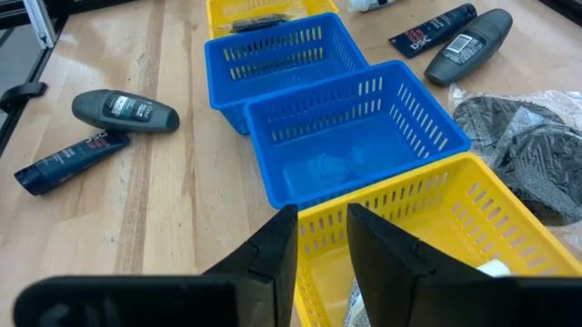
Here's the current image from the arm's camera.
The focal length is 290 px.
1. How distant is the slotted plastic yellow bin at [427, 226] from the gripper fingertips? [centimeters] Just the number.
16.3
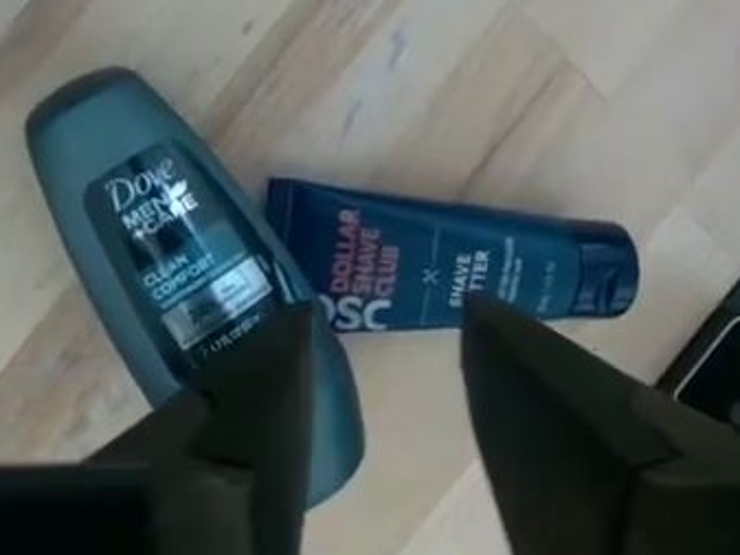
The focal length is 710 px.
2. How distant is the grey Dove deodorant from the gripper fingertips? [centimeters] Just the number.
6.0
